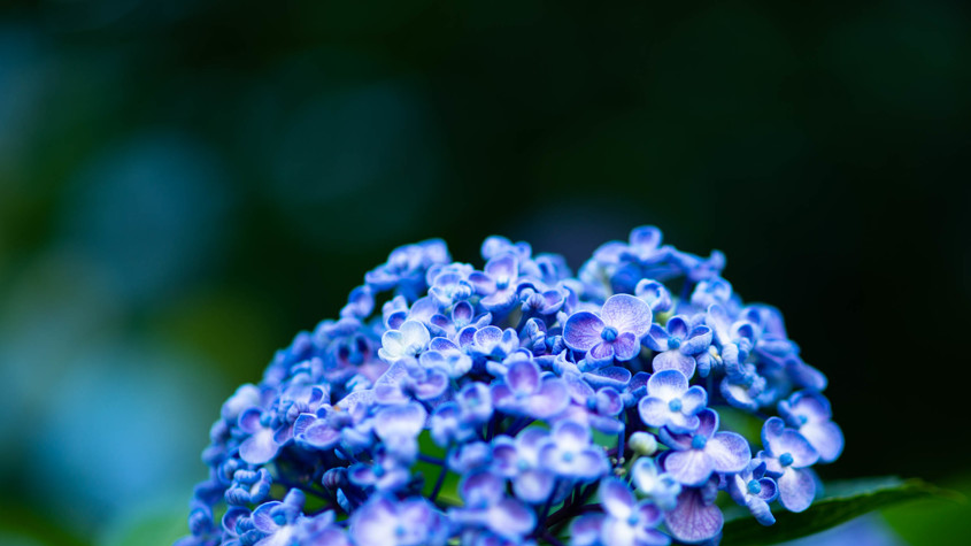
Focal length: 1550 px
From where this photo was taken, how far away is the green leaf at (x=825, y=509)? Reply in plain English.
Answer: That's 33.3 cm.
